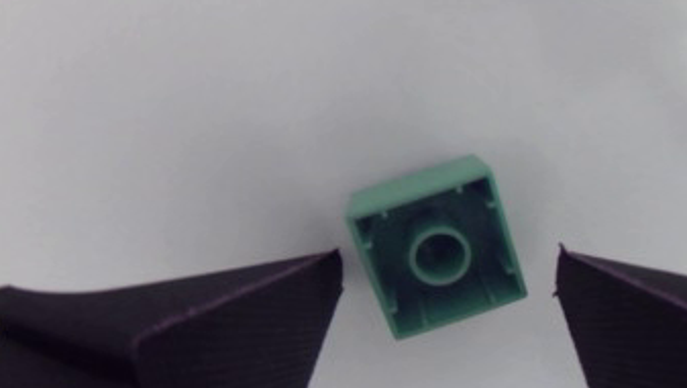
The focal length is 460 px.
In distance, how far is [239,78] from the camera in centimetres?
11.1

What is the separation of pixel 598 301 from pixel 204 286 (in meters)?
0.070

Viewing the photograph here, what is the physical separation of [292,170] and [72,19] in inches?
3.16

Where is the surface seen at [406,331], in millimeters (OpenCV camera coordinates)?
(13, 31, 101)

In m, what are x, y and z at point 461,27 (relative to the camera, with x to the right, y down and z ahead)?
(0.027, -0.040, 0.103)

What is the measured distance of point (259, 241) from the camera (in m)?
0.121

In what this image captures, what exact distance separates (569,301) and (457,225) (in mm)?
31

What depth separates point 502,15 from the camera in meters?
0.101

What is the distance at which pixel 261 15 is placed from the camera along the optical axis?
107 millimetres

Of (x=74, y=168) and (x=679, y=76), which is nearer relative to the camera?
(x=679, y=76)

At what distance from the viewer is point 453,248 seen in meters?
0.102

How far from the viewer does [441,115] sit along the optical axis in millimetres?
108

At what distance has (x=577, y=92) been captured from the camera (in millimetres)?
103

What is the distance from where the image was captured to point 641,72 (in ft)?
0.328

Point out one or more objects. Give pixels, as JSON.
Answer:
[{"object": "green duplo brick", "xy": [433, 244]}]
